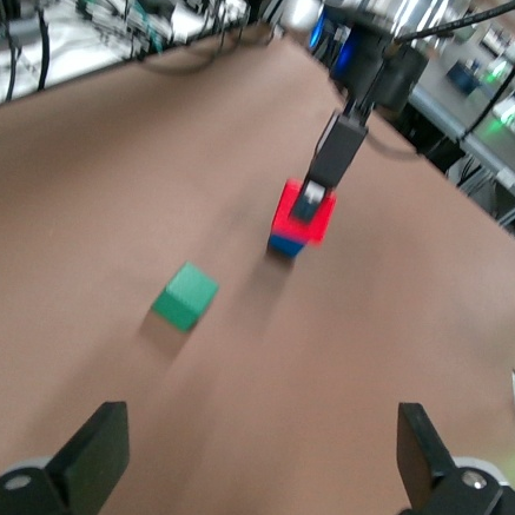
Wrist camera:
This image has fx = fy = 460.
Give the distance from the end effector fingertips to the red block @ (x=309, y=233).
roughly 0.374m

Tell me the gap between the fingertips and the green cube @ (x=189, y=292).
roughly 0.368m

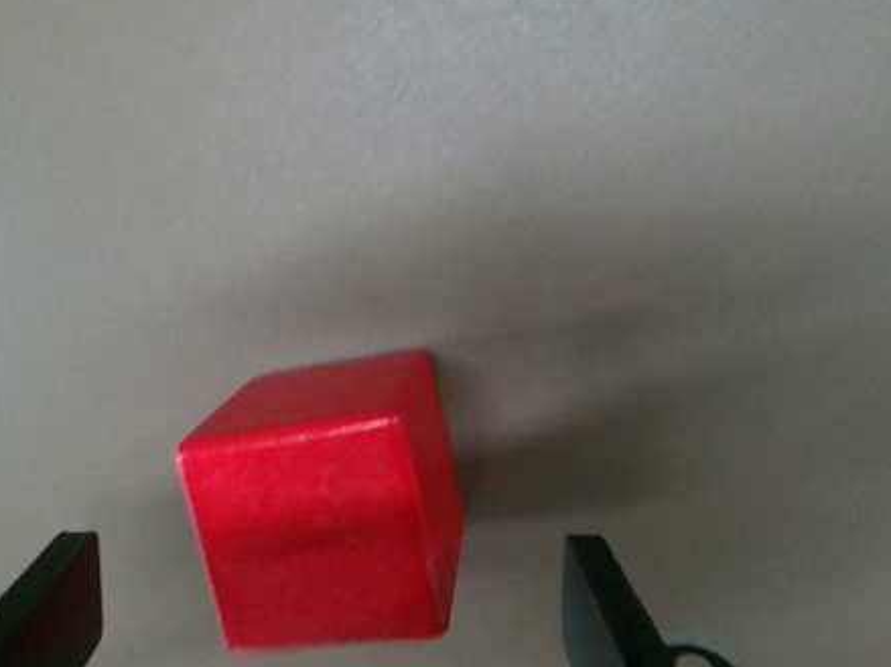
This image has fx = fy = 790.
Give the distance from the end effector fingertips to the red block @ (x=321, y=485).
roughly 0.021m

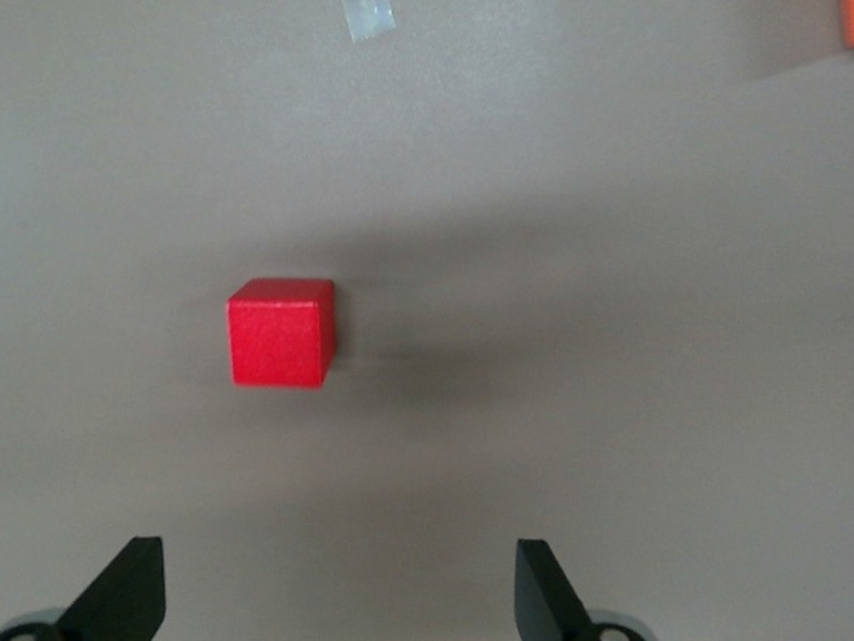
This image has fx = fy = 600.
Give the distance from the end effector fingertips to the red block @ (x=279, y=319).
roughly 0.162m

